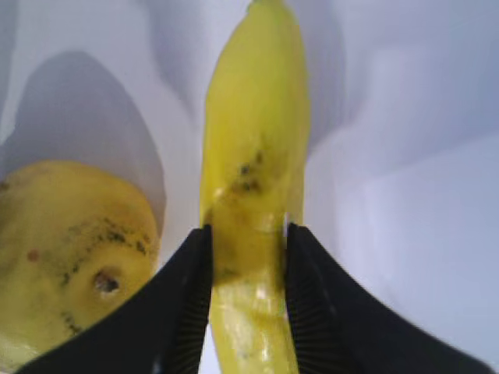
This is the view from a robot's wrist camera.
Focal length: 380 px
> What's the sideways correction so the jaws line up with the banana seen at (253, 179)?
Maybe 0.2cm right.
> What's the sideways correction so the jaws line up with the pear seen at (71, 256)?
Maybe 5.5cm left.
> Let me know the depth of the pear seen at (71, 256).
About 12.1cm from the camera.
